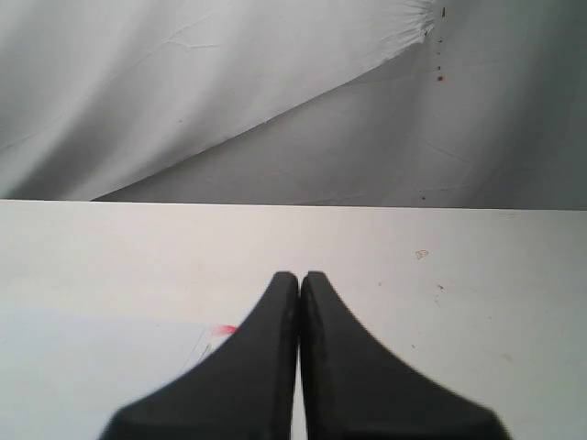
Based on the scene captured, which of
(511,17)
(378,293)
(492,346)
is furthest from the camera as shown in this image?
(511,17)

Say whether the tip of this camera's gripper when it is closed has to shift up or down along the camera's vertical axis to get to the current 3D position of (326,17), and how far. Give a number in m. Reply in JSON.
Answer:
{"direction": "up", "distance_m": 0.364}

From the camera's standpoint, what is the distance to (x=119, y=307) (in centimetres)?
49.2

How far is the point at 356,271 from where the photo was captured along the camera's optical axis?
0.520 m

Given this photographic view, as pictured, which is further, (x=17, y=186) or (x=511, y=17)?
(x=17, y=186)

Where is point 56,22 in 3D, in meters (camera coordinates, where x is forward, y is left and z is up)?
(0.908, 0.470, 0.358)

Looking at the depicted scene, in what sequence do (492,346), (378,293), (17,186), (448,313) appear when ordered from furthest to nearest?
(17,186)
(378,293)
(448,313)
(492,346)

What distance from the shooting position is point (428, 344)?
40.9 centimetres

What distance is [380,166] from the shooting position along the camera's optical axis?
0.928 metres

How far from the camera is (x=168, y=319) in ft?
1.532

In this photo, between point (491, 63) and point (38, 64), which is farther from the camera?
point (38, 64)

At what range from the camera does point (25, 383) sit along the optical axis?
39.4cm

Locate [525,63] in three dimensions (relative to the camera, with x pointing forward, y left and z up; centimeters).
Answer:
(79.2, -40.3, 24.0)

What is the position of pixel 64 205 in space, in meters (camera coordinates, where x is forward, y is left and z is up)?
(0.766, 0.383, -0.006)

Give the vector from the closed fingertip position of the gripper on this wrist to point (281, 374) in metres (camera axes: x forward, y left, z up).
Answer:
(-0.052, 0.003, 0.008)

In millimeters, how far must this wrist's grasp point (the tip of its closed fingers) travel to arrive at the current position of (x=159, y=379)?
317

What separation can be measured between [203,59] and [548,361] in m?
0.760

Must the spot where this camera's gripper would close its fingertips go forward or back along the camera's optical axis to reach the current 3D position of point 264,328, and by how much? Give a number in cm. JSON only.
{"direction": "back", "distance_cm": 3.5}

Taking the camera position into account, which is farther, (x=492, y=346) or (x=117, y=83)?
(x=117, y=83)

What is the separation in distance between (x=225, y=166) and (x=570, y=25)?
689 millimetres

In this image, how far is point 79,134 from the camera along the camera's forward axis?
1.015 m

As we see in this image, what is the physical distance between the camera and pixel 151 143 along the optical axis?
3.260 ft

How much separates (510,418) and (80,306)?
42.6cm

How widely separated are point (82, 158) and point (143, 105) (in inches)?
8.59

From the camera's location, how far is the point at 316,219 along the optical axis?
2.137ft

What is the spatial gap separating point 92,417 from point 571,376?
0.382m
